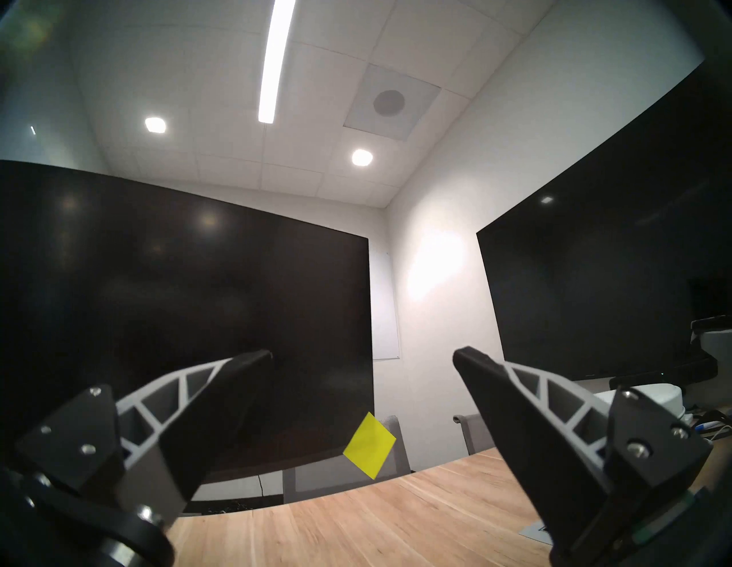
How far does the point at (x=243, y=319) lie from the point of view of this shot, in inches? approximately 13.7 in
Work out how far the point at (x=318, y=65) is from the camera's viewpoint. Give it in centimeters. approximately 173.3 cm
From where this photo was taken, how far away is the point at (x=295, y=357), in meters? approximately 0.380 m
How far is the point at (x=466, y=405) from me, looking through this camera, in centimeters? approximately 195.7 cm
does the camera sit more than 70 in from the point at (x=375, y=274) yes
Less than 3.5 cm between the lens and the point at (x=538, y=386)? no
